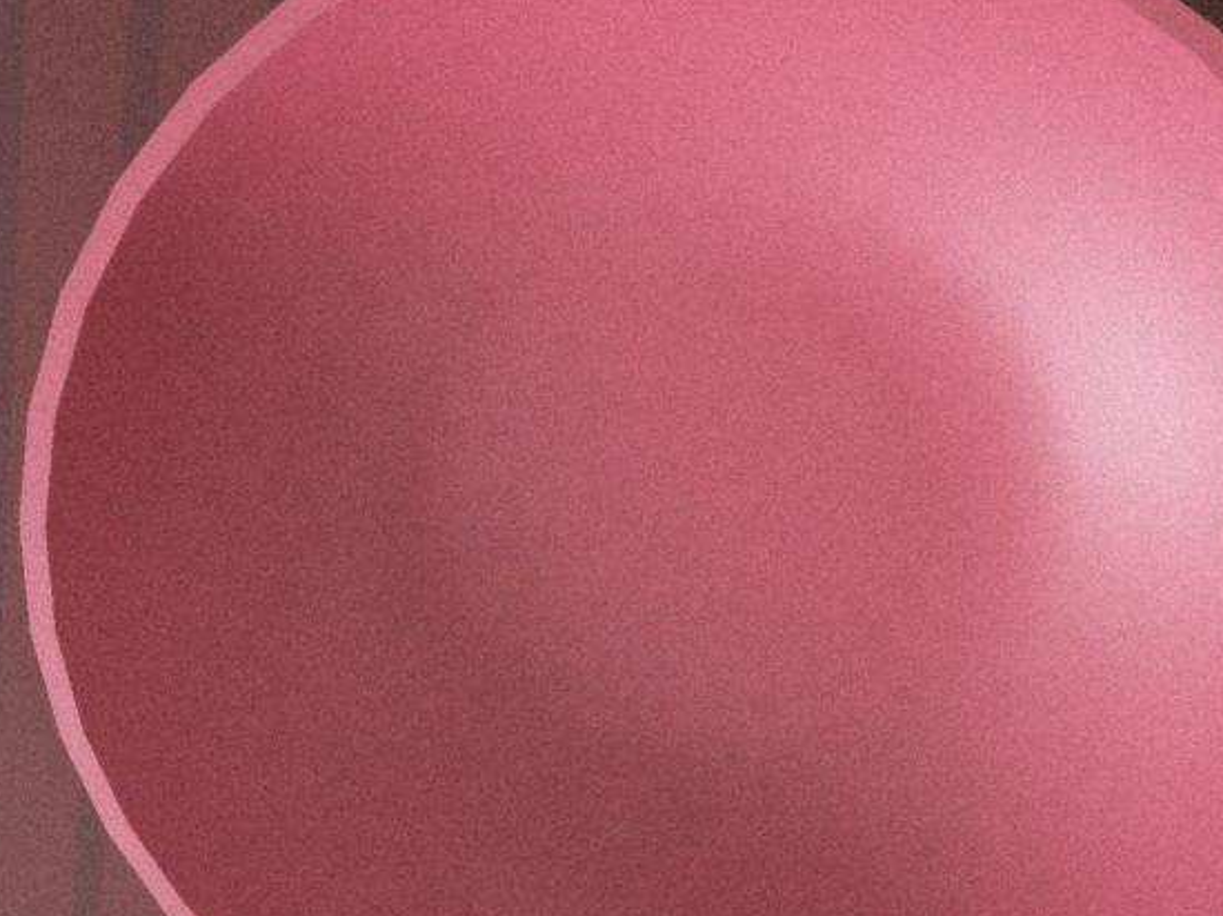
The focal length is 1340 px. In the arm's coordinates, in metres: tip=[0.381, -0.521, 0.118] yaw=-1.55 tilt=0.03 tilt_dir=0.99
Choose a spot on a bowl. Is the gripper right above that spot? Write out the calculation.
Bowl: pixel (683, 512)
Where the gripper would land: (657, 510)
Error right in the image ≈ 0.004 m
Error up in the image ≈ 0.000 m
Image right, in the arm's axes = (cos(yaw), sin(yaw)) = (cos(-1.55), sin(-1.55)) = (0.021, -1.000)
Image up, in the arm's axes = (-sin(yaw), cos(yaw)) = (1.000, 0.021)
Move = error right · image right + error up · image up = 0.004 · (0.021, -1.000) + 0.000 · (1.000, 0.021) = (0.000, -0.004) m
New position = tip + move = (0.381, -0.521) + (0.000, -0.004) = (0.381, -0.525) m
Length of the move = √(0.000² + (-0.004)²) = 0.004 m
Lined up (within 0.02 m)? 0.004 < 0.02, so yes
